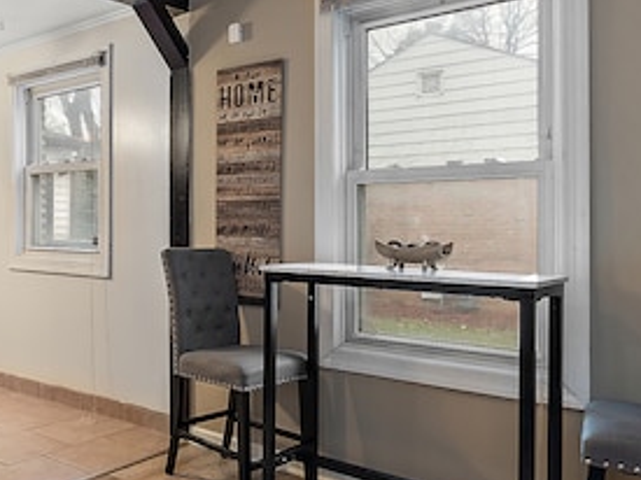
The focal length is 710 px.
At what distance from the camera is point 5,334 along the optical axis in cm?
467

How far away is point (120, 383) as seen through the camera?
4.07 metres

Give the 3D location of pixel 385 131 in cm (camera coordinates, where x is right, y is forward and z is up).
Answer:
(27, 326, 48)

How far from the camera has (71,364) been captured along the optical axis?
169 inches

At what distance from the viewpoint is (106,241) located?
162 inches

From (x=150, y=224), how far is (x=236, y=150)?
0.76 m

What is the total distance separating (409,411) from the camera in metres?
3.09

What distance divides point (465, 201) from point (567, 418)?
2.93 feet

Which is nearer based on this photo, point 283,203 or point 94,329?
point 283,203

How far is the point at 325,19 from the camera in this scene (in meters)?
3.28

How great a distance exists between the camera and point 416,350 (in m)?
3.16

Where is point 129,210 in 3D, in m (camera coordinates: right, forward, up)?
(-1.13, 4.04, 0.17)

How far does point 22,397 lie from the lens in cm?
446

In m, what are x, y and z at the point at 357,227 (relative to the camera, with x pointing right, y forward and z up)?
(0.15, 3.31, 0.06)

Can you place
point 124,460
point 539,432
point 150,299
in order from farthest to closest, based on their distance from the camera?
point 150,299, point 124,460, point 539,432

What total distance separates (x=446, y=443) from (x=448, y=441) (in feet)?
0.05

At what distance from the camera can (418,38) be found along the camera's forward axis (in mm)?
3178

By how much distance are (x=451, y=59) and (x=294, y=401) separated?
5.48 ft

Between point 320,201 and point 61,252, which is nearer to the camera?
point 320,201

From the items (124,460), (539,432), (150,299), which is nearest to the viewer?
(539,432)

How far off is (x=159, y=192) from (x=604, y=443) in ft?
8.32

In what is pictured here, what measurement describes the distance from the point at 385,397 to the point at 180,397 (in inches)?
43.3
